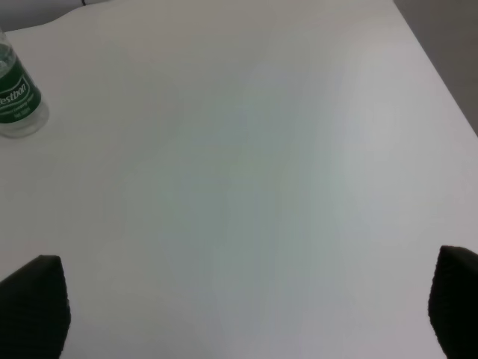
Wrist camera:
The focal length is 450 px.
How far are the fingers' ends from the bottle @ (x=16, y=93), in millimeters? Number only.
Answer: 332
